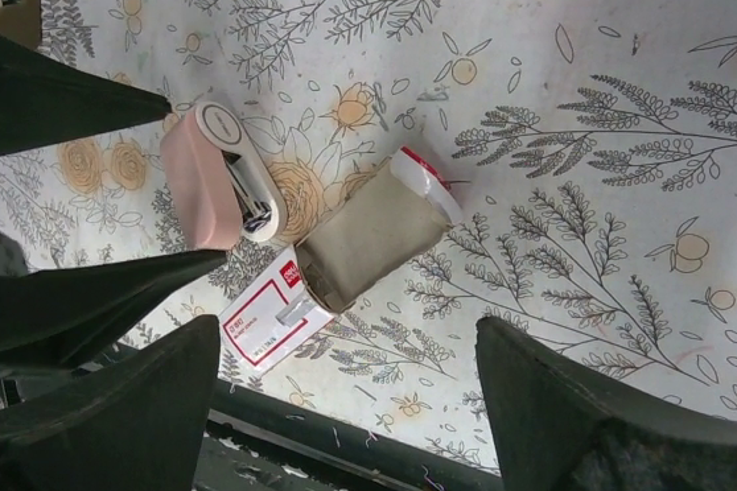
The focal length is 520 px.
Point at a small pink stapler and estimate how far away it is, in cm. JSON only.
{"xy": [226, 194], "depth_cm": 21.6}
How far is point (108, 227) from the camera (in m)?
0.307
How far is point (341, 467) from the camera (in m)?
0.283
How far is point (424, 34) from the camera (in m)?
0.193
